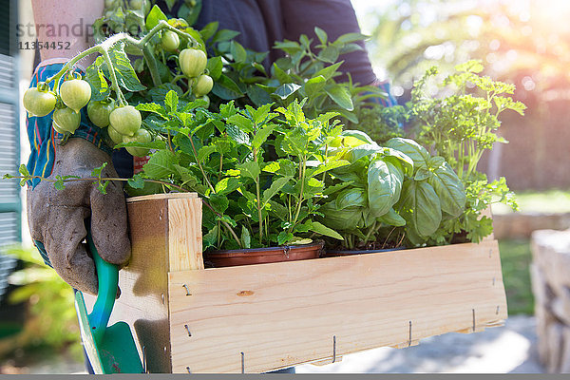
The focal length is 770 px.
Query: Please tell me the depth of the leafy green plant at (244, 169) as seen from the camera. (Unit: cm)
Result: 77.5
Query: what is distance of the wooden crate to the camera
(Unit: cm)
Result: 81.6
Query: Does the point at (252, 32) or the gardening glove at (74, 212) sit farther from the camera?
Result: point at (252, 32)
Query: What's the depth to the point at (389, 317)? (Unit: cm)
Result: 89.6
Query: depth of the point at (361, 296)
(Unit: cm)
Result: 87.4
